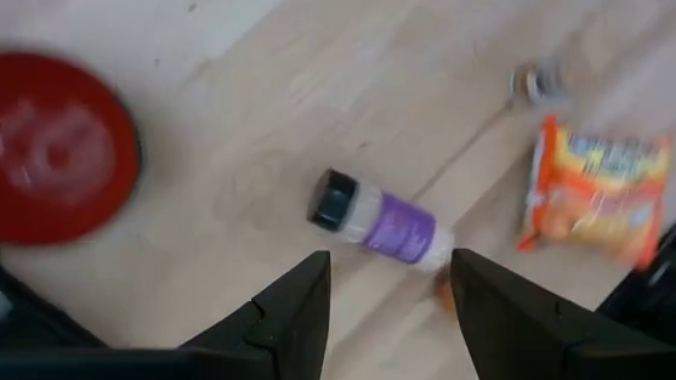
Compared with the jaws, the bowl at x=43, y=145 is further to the left in the image.
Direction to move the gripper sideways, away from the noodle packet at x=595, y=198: left.
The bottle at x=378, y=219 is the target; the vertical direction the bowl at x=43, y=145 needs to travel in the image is down.
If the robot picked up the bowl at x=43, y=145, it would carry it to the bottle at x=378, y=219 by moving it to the right in the frame.
